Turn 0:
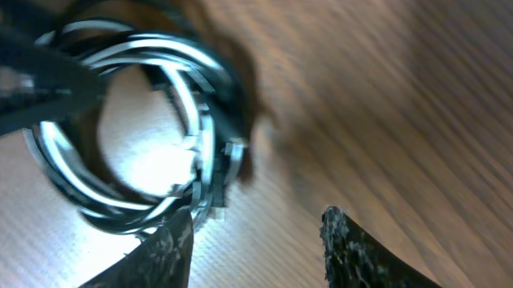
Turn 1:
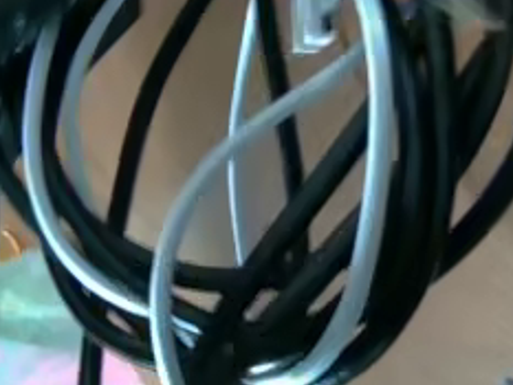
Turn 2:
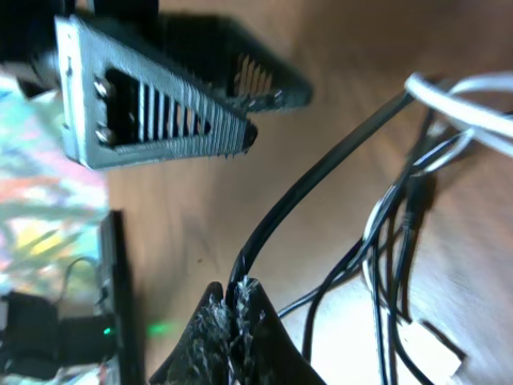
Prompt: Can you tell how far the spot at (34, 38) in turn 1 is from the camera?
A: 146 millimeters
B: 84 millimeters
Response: A

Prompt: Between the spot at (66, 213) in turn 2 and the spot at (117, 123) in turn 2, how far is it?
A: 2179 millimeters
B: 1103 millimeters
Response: B

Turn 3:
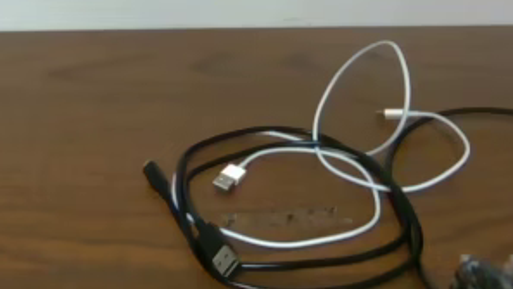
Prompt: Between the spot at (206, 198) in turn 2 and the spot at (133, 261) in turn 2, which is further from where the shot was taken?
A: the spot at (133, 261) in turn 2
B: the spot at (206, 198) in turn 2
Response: A

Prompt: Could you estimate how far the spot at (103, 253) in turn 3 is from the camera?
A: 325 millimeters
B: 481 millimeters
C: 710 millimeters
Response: A

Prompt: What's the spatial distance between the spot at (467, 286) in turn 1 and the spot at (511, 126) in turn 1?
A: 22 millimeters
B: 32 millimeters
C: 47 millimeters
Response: C

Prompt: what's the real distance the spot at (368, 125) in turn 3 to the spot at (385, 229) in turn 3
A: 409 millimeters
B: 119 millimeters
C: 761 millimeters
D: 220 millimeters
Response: B

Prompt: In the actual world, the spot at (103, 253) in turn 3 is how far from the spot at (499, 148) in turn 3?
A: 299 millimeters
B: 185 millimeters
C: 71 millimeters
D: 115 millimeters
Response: A

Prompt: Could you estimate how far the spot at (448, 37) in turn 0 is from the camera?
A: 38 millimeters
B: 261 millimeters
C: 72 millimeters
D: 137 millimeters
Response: D

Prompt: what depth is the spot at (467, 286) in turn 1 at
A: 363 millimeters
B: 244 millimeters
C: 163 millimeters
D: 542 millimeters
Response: C

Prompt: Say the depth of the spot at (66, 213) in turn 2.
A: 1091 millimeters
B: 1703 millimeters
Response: A

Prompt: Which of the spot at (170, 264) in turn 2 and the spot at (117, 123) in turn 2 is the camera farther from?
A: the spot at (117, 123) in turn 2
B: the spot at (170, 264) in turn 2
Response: B

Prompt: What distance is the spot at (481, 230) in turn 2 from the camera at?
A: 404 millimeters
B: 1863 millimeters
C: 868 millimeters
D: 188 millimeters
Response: D

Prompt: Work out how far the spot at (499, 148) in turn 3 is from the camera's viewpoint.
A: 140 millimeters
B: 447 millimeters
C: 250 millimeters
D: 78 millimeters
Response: B

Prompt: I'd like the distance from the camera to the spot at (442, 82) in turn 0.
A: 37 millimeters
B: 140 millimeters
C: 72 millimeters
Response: B

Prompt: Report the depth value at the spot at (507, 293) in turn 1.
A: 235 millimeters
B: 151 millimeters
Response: B

